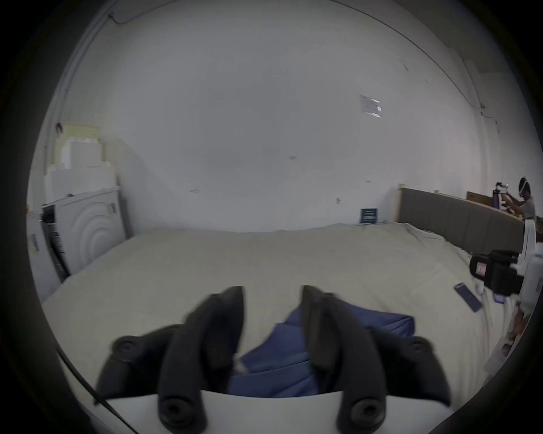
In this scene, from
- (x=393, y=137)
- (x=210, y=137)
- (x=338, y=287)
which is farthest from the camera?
(x=393, y=137)

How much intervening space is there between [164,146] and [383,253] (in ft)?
4.685

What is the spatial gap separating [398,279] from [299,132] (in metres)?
0.976

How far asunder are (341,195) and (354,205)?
145 millimetres

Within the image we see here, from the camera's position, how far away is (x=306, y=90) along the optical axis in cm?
87.0

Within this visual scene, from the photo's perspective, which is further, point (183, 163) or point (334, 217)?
point (334, 217)

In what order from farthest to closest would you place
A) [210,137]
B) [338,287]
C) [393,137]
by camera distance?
[393,137] > [210,137] > [338,287]

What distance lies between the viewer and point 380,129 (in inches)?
39.11

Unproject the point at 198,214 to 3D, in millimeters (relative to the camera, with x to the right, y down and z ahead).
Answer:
(-486, -24, 1005)

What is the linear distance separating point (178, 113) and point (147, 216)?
0.768 m

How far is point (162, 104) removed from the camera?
2.525 feet

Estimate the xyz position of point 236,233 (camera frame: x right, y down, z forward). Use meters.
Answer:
(-0.212, 0.096, 0.936)

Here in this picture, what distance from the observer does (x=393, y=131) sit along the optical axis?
100.5cm

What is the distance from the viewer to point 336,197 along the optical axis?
1.088 meters

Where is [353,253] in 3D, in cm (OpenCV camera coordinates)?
(37.8, 16.4, 66.7)

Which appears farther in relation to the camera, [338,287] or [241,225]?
[241,225]

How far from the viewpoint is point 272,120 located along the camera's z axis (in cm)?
90.6

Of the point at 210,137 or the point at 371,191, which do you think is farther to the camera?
the point at 371,191

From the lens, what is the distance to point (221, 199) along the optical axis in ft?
3.283

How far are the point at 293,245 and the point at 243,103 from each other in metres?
0.925

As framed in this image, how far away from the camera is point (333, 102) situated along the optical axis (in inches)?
35.80

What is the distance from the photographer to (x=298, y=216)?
108.3 centimetres

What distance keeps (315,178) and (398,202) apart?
79.3 centimetres
